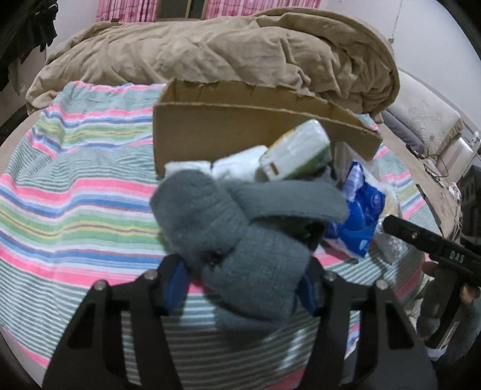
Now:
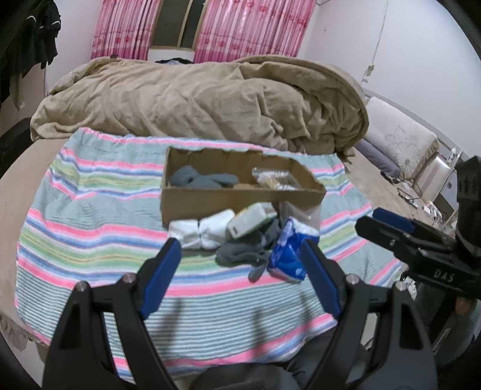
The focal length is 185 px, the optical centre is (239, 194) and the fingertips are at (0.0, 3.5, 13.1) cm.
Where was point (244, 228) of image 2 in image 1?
[292, 164]
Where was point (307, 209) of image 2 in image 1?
[366, 158]
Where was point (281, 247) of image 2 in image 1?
[348, 203]
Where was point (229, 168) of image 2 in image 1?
[255, 102]
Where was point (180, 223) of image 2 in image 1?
[183, 165]
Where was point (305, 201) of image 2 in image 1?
[363, 146]
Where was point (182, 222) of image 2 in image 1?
[185, 163]
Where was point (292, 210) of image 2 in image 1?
[353, 156]
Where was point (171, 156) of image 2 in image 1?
[176, 91]
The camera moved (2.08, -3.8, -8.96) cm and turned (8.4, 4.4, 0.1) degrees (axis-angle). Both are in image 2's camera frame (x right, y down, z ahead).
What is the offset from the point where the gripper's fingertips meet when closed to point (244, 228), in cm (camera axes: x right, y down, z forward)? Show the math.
In image 1: (292, 164)
Lens distortion: small
Corrected for the turn = (292, 164) rotated by (-8.4, -4.4, -0.1) degrees = (276, 192)
Shift in y = 192 − 228 = -36 px
Pixels from centre = 192 − 194 = -2 px
Depth = (focal length × move down − pixels from centre × move ahead) / shift = (185 × (-3.8) − (-2) × (-8.96)) / (-36) = (-703 − 17.92) / (-36) = -720.92 / (-36) = 20.0 cm
Right of the camera = (x − centre x) × depth / focal length = (244 − 239) × 20.0 / 185 = 0.5 cm
Down from the camera = (y − centre y) × depth / focal length = (228 − 194) × 20.0 / 185 = 3.7 cm
Offset = (right, down, depth) − fingertips = (0.5, 3.7, 20.0) − (0.0, 3.5, 13.1) = (0.5, 0.2, 6.9) cm
Would the fingertips close on that exact spot? no
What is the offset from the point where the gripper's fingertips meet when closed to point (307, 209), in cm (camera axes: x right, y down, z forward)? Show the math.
In image 1: (366, 158)
Lens distortion: too large to triangulate
Depth by eye ≈ 29.1 cm
Right of the camera ≈ 11.3 cm
Down from the camera ≈ 2.5 cm
Offset = (right, down, depth) − fingertips = (11.3, 2.5, 29.1) − (0.0, 3.5, 13.1) = (11.3, -1.0, 16.0) cm
Would the fingertips close on that exact spot? no
